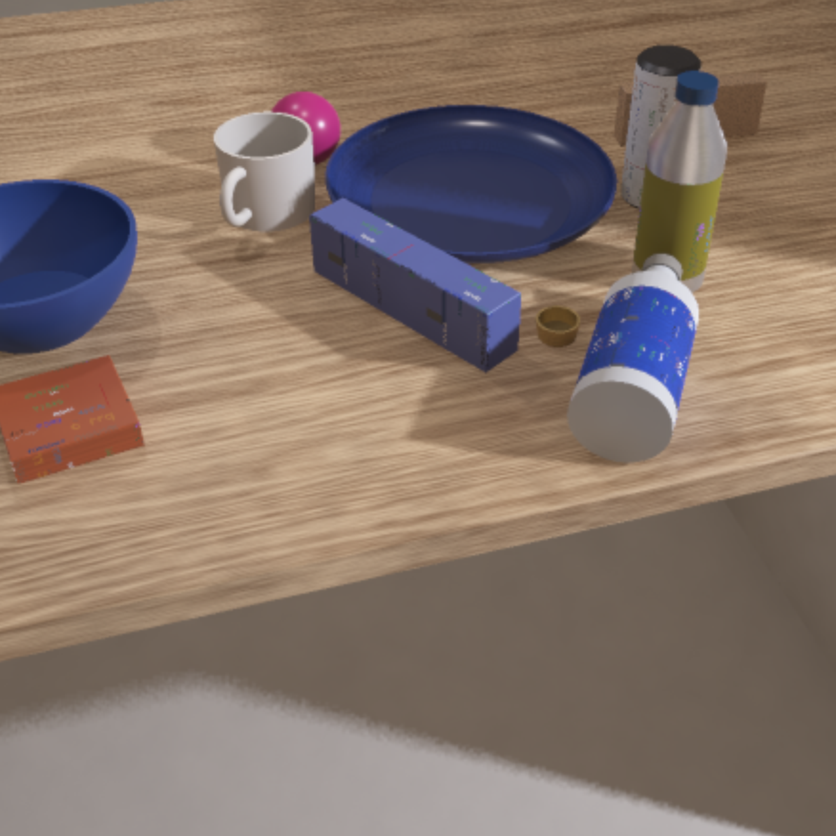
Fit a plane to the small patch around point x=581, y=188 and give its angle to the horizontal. 23°
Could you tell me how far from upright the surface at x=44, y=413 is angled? 90°
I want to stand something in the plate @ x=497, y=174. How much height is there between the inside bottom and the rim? 1.1 inches
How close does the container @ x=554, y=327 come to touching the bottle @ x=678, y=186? 3.1 inches
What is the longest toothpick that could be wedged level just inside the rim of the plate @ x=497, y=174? 9.7 inches
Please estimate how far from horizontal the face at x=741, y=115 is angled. 90°
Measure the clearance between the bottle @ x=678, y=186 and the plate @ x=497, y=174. 1.4 inches
